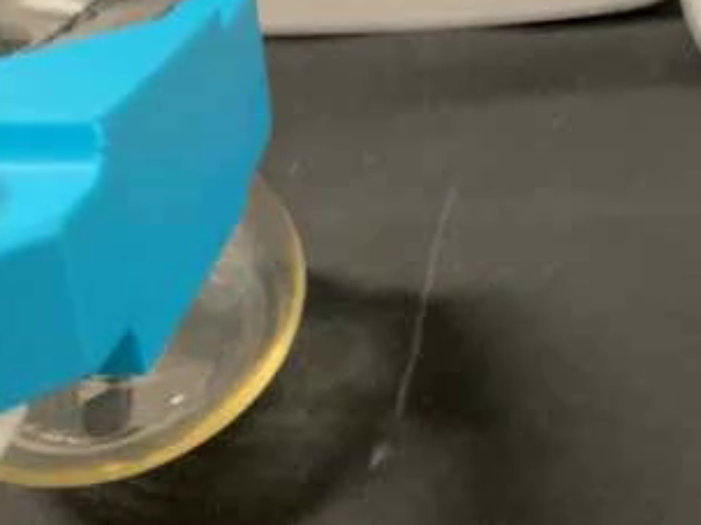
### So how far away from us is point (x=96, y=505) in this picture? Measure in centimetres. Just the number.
23.6

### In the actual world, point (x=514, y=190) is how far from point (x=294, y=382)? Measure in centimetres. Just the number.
8.5

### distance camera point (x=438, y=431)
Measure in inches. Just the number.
9.2

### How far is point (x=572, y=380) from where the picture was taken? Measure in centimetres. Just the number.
23.6

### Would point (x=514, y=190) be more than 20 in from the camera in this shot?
No

